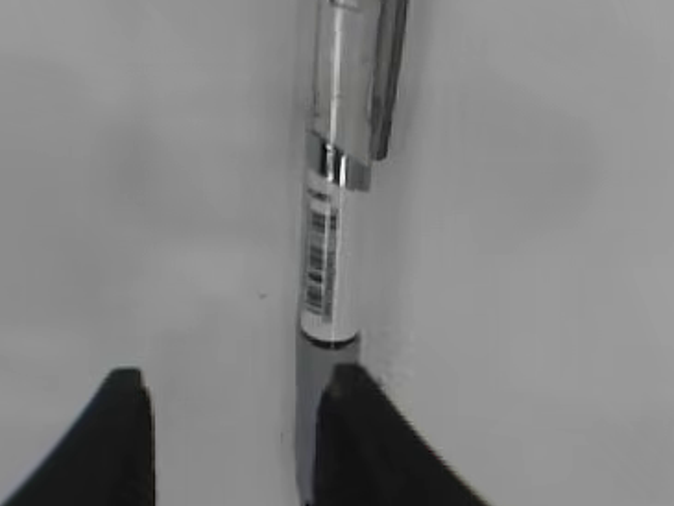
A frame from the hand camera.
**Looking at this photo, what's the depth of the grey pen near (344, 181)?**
Approximately 6.5 inches.

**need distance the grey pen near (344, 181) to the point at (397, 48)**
Estimated: 1.0 inches.

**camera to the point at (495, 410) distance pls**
7.9 inches.

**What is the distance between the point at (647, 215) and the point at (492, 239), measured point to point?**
Around 1.2 inches, point to point.

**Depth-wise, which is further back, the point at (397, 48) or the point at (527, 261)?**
The point at (527, 261), it's more distant.

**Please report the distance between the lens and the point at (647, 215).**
7.3 inches or so.

